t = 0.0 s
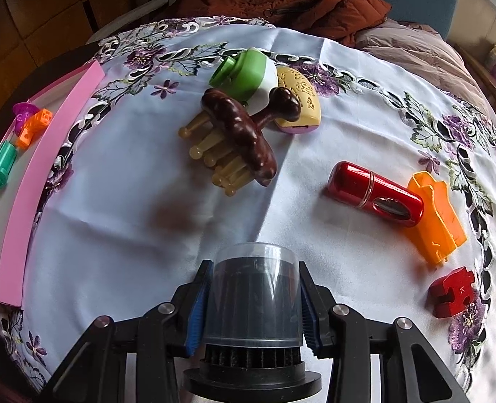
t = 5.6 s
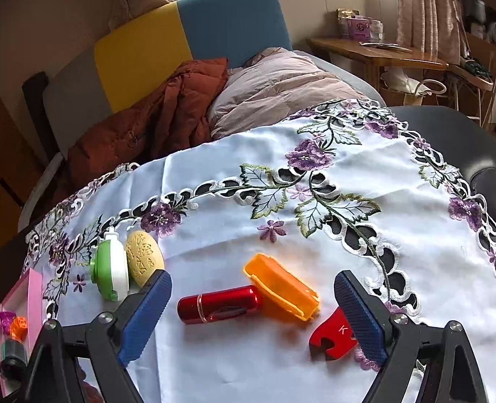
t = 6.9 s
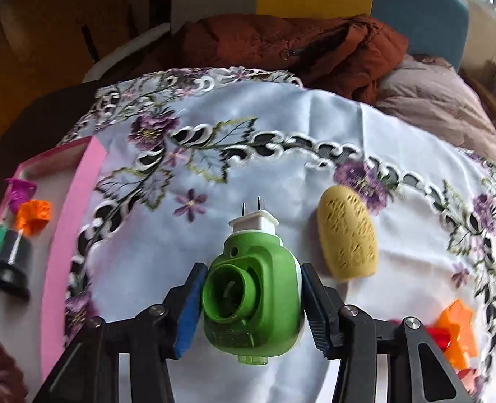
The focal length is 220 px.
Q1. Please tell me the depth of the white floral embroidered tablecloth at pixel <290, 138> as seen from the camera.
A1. Its depth is about 210 mm.

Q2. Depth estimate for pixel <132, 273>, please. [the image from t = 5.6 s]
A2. Roughly 198 mm.

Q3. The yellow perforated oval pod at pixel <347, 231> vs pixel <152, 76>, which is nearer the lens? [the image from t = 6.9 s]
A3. The yellow perforated oval pod at pixel <347, 231> sits closer.

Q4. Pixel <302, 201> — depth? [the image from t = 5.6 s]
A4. About 236 mm from the camera.

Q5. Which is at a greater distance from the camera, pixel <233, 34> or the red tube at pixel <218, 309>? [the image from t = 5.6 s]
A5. Pixel <233, 34>.

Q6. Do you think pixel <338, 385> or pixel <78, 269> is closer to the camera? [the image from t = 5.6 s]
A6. Pixel <338, 385> is closer to the camera.

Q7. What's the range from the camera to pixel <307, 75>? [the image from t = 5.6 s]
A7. Somewhere near 428 mm.

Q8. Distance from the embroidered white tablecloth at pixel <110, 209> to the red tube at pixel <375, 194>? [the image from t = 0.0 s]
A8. About 174 mm.

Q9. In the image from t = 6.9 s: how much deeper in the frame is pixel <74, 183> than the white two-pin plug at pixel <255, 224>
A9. Close to 34 mm.

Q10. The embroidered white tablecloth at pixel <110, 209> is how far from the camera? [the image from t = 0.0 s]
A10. Maybe 133 mm.

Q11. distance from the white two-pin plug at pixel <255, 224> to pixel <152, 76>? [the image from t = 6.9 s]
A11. Roughly 292 mm.

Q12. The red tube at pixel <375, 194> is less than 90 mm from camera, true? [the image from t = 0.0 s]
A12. No.

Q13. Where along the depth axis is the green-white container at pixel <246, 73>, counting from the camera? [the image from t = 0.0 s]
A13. Approximately 124 mm.

